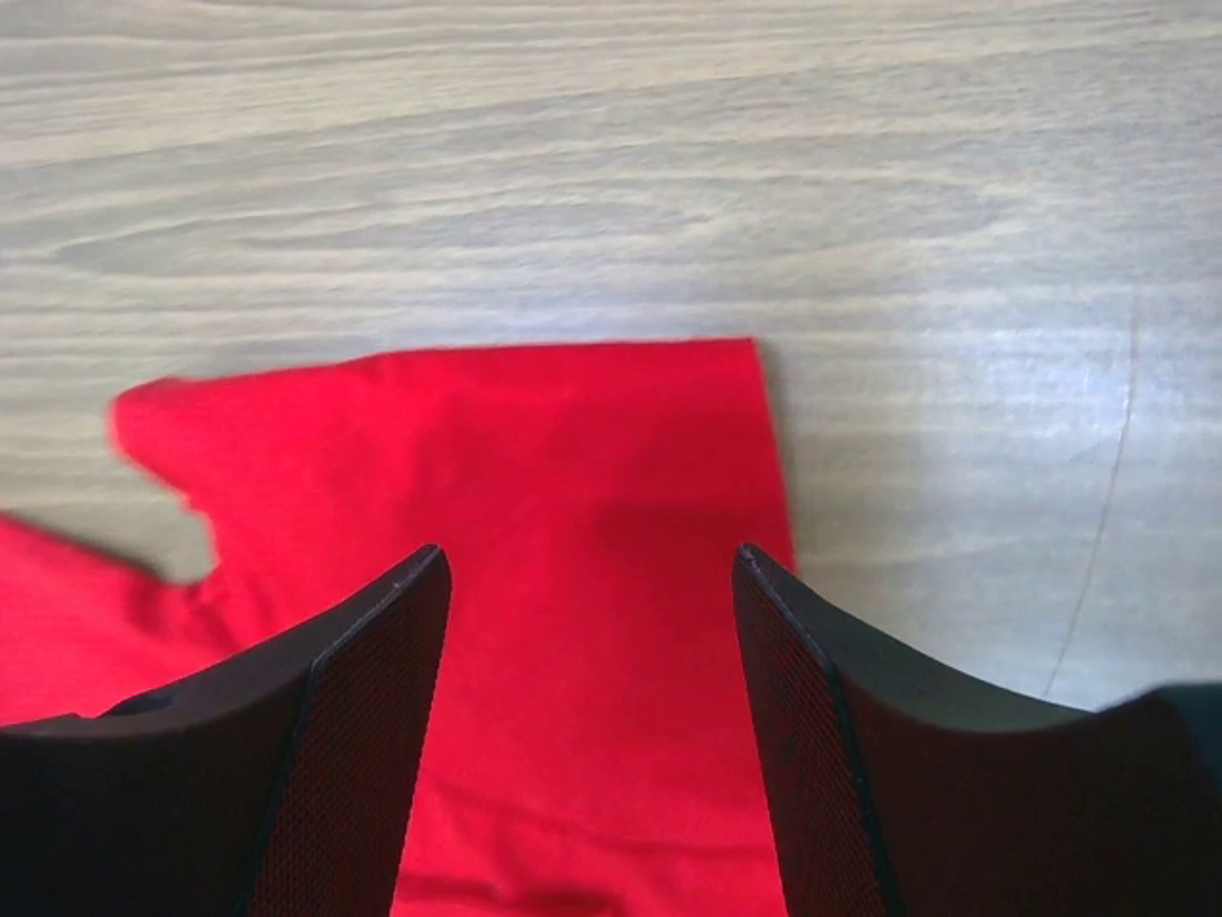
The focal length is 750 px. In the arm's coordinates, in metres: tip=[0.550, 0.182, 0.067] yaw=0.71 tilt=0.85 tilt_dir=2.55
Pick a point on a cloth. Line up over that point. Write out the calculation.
Cloth: pixel (592, 482)
Where the gripper would land: (640, 531)
Error right in the image: about -0.012 m
Error up in the image: about 0.013 m
Image right, in the arm's axes = (cos(yaw), sin(yaw)) = (cos(0.71), sin(0.71)) = (0.758, 0.652)
Image up, in the arm's axes = (-sin(yaw), cos(yaw)) = (-0.652, 0.758)
Move = error right * image right + error up * image up = -0.012 * (0.758, 0.652) + 0.013 * (-0.652, 0.758) = (-0.018, 0.002) m
Goal = tip + move = (0.550, 0.182) + (-0.018, 0.002) = (0.532, 0.184) m
Length of the move = sqrt((-0.018)^2 + 0.002^2) = 0.018 m
Lined up already (within 0.02 m)? 0.018 < 0.02, so yes
